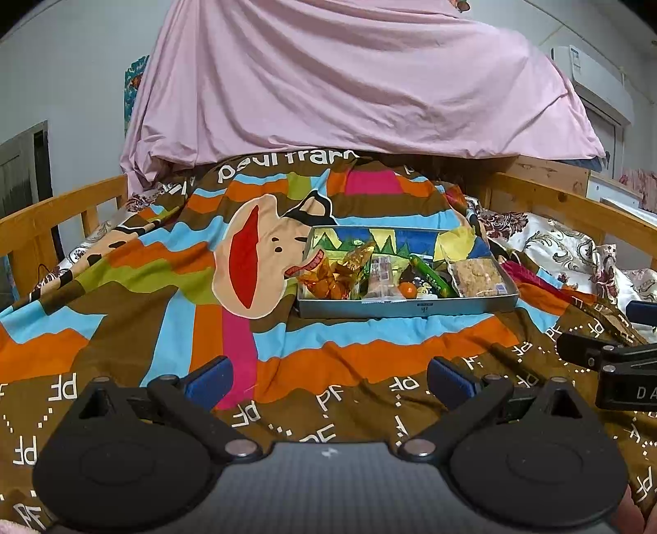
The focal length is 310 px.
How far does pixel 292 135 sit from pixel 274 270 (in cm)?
47.6

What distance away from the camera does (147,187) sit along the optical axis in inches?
30.37

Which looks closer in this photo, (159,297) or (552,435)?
(552,435)

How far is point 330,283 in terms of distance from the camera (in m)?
0.459

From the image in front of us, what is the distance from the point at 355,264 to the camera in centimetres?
48.0

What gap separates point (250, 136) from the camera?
78.4cm

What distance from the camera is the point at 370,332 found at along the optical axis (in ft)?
1.322

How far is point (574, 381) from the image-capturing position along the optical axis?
0.264 m

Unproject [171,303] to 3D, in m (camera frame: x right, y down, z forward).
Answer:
(-0.211, 0.025, 0.363)

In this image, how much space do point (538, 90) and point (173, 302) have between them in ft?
3.615

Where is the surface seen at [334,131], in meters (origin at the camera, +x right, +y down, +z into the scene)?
(0.011, -0.429, 0.777)

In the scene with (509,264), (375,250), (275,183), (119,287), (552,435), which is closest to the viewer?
(552,435)

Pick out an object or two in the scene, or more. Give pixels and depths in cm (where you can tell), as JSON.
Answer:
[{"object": "clear packet", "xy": [380, 275]}, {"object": "square oat bar", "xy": [476, 276], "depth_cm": 47.1}, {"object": "pink sheet", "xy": [349, 82], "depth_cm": 73.3}, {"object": "green bar", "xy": [431, 279], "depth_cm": 48.1}, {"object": "shallow grey tin tray", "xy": [407, 309], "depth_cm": 43.1}, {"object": "colourful blanket", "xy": [164, 288], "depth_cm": 36.5}]

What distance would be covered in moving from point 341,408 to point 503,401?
0.703 ft

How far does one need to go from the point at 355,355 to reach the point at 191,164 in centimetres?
78.2

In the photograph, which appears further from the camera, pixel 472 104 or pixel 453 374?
pixel 472 104

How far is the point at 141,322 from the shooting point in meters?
0.305

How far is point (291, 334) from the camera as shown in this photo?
394 millimetres
